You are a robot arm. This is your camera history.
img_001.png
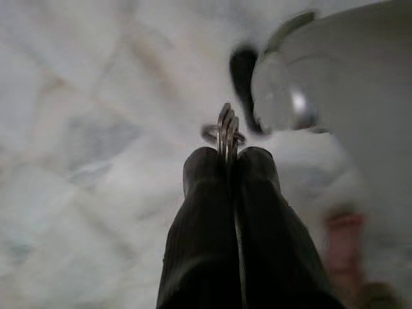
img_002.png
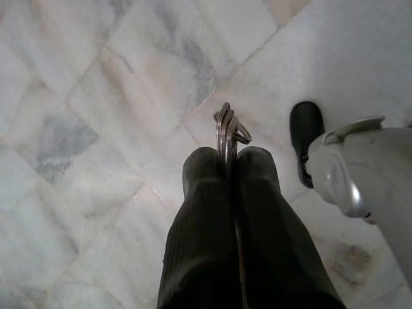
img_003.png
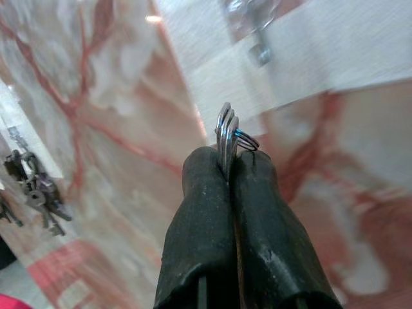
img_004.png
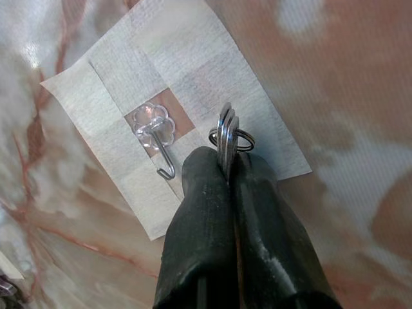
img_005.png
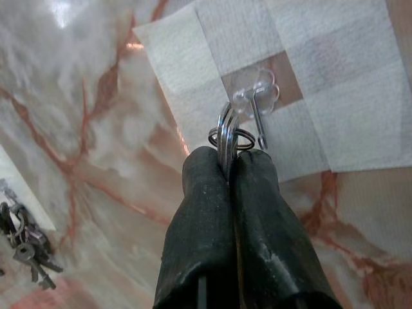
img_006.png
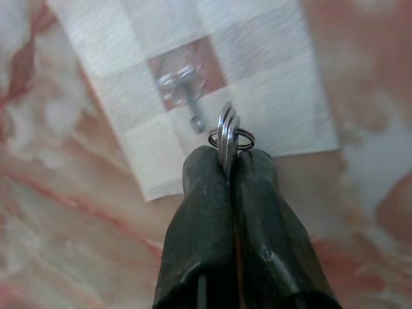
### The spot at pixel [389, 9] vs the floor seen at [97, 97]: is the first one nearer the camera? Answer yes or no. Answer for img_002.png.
yes

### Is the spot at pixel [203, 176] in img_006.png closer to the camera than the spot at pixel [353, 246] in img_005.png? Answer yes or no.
yes

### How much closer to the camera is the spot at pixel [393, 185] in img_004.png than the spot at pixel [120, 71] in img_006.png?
22 mm

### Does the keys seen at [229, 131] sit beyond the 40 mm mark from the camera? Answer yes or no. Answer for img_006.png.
yes

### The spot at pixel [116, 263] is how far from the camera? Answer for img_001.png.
approx. 830 mm

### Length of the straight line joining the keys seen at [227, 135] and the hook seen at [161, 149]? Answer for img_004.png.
approx. 51 mm

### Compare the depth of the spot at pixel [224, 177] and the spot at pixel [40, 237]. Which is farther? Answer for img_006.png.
the spot at pixel [40, 237]

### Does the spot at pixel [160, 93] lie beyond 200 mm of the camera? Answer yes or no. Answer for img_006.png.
no

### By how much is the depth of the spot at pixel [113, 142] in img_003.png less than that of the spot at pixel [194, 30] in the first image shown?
330 mm

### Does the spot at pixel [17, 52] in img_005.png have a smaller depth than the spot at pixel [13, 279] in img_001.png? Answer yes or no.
yes

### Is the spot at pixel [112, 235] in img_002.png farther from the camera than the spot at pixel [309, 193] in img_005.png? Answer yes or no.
yes

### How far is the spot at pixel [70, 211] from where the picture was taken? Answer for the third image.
approx. 302 mm

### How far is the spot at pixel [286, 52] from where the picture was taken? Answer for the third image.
approx. 107 mm

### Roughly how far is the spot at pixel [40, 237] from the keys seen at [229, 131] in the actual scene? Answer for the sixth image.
approx. 198 mm

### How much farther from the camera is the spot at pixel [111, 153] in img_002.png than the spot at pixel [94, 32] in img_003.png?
547 mm

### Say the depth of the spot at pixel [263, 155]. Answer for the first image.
approx. 88 mm

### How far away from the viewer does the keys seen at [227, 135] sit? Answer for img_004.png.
approx. 89 mm

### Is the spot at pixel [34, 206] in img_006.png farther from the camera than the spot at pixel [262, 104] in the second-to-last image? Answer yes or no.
yes

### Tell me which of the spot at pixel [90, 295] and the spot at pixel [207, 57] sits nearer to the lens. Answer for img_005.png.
the spot at pixel [207, 57]

